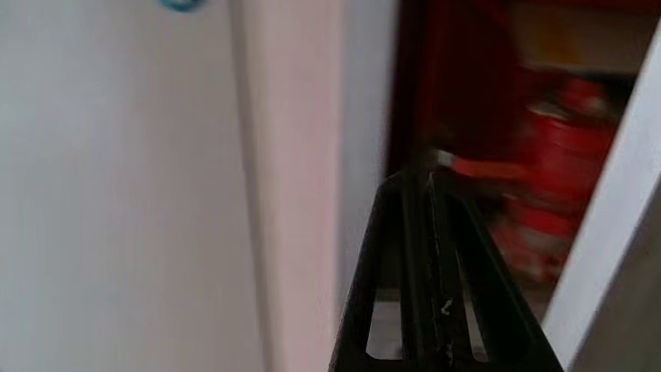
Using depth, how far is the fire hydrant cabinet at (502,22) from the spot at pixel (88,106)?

Roughly 50.8 centimeters

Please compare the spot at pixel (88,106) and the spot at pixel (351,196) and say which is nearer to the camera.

The spot at pixel (351,196)

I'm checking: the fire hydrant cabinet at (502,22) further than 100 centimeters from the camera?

No

